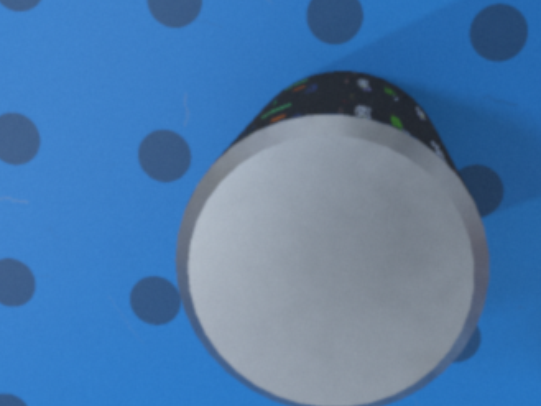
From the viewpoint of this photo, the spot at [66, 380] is 12.5 in away.
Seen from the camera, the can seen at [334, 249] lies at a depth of 6.8 in.
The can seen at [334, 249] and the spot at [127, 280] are 5.9 in apart.
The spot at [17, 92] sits 11.4 in from the camera.
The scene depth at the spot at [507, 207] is 10.9 in.
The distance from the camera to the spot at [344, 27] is 10.5 in.
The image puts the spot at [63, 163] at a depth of 11.6 in.
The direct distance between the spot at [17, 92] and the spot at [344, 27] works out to 5.0 in.
